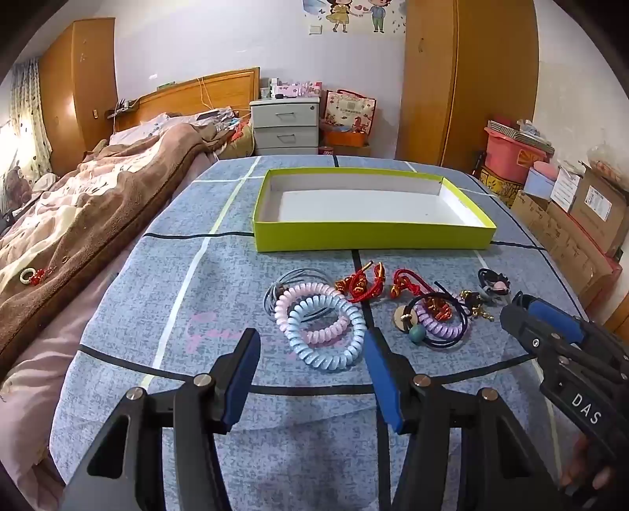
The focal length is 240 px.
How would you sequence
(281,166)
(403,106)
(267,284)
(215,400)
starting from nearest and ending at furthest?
(215,400), (267,284), (281,166), (403,106)

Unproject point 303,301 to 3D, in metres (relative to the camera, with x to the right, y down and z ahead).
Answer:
(-0.006, 0.023, 0.179)

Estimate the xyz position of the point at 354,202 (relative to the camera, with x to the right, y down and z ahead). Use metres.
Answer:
(0.057, -0.091, 0.309)

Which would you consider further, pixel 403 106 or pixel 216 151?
pixel 403 106

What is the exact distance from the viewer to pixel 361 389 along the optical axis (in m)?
0.134

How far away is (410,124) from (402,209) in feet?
4.617

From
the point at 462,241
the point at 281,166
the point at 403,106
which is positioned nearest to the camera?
the point at 462,241

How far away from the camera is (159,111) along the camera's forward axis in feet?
4.442

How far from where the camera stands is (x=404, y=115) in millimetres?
1371

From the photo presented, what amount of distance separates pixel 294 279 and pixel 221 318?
0.070 meters

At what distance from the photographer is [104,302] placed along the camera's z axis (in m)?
0.177

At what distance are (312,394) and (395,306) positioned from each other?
0.096 metres

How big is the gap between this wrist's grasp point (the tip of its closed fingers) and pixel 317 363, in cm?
2.8

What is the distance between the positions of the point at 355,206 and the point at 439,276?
0.143 m

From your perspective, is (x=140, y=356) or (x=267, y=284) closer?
(x=140, y=356)

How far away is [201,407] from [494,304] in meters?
0.245

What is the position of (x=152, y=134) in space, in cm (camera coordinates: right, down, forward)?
(-106.6, -91.9, 117.9)

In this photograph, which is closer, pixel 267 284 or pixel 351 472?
pixel 351 472

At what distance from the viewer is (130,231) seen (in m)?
0.444

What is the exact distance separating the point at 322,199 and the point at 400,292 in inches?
6.88

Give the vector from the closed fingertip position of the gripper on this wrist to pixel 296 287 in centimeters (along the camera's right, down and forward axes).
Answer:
(-1.1, -2.2, 5.6)

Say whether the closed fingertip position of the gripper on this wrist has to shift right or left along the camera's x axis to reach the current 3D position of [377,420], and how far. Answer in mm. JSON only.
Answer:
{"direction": "right", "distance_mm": 39}

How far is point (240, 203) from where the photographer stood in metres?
0.307

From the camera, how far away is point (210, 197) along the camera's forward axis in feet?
1.065

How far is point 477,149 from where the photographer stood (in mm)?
869

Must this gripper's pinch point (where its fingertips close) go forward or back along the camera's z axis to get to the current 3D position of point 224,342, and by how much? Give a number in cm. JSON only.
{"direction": "forward", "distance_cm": 2.9}

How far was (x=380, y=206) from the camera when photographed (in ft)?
0.994
